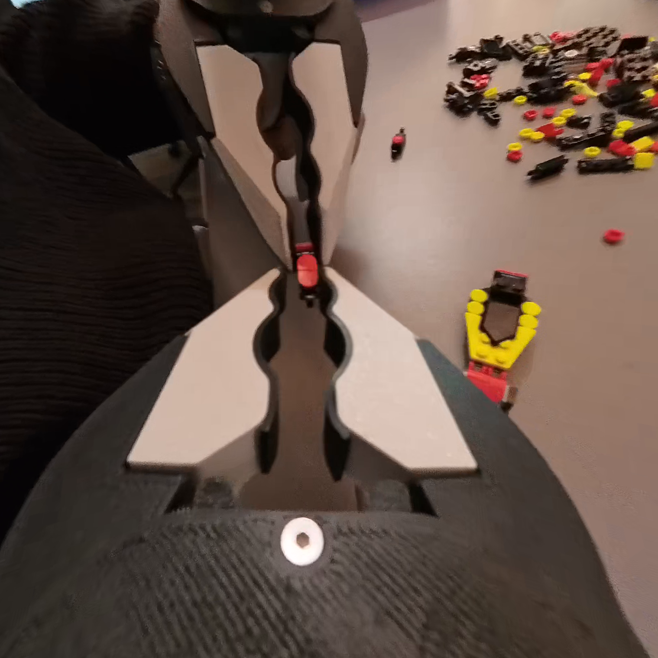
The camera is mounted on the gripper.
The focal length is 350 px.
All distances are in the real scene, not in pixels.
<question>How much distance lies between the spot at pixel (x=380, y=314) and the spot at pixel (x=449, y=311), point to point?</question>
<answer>111 mm.</answer>
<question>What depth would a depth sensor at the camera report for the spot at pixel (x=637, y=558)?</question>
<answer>146 mm.</answer>
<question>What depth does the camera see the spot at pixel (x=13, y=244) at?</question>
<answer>159 mm.</answer>
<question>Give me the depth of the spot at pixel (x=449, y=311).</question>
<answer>203 mm.</answer>
